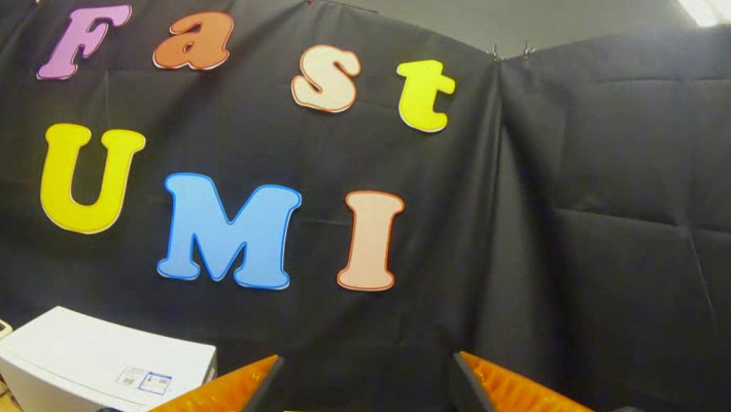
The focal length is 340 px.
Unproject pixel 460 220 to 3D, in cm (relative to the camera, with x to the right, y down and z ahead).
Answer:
(28.1, 4.8, 94.1)

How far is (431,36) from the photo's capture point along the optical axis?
110.2cm

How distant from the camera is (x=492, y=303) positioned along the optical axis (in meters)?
0.765

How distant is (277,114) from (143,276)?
59.4 cm

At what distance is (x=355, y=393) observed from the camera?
765mm

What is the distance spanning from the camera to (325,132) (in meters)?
0.874

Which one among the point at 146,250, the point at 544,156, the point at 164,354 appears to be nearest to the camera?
the point at 164,354

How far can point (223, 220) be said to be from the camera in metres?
0.750

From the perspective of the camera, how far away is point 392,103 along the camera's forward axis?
0.975 m

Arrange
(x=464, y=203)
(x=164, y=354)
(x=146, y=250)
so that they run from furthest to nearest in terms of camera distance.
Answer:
(x=464, y=203), (x=146, y=250), (x=164, y=354)

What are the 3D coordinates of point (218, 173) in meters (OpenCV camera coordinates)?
(-0.366, -0.096, 0.762)

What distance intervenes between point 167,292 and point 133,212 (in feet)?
0.794

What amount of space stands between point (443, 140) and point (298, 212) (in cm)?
52.2

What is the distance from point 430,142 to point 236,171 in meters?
0.578

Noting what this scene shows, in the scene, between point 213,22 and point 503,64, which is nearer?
point 213,22

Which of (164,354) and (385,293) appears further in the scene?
(385,293)

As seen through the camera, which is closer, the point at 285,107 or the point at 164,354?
the point at 164,354

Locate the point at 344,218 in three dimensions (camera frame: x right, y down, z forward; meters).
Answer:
(-0.055, 0.038, 0.848)

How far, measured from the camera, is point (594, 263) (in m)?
0.568

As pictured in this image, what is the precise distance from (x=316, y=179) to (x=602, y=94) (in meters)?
0.819

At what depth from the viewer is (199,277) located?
71.4 cm

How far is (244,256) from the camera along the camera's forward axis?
0.753 metres

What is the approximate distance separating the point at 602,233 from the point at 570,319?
8.79 inches
